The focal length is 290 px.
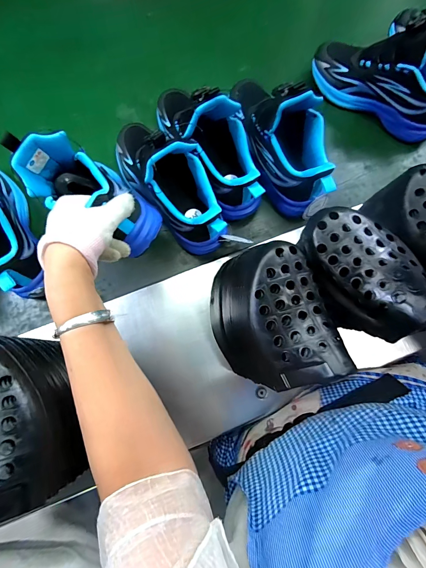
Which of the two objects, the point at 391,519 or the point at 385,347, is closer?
the point at 391,519

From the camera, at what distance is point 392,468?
0.22 meters

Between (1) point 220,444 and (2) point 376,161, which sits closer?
(1) point 220,444

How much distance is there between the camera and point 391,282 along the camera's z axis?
0.26 meters

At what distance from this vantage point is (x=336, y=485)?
0.23 meters

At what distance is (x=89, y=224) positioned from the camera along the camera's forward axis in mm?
285

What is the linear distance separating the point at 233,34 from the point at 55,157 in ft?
1.56

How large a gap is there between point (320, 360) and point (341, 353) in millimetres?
21

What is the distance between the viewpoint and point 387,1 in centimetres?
133.6

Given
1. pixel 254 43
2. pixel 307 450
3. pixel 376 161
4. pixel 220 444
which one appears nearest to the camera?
pixel 307 450

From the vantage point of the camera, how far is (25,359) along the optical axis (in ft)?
0.87

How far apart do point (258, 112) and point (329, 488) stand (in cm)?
47.5

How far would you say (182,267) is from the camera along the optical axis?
0.48m

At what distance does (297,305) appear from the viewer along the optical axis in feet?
0.93

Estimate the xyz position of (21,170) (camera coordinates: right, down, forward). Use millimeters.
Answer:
(-218, -129, 327)

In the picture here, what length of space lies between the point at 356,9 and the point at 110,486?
6.634ft

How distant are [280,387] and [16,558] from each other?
0.46 meters

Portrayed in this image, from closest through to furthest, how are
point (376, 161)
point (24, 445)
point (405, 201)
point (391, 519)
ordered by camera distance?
point (391, 519) < point (24, 445) < point (405, 201) < point (376, 161)

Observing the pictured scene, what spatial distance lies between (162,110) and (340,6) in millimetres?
1536

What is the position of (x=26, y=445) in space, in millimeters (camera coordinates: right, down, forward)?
(-147, 127, 229)

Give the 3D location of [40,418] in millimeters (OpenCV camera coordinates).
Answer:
(-145, 113, 244)

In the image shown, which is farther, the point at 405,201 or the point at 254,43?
the point at 254,43

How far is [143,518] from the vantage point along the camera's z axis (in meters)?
0.21
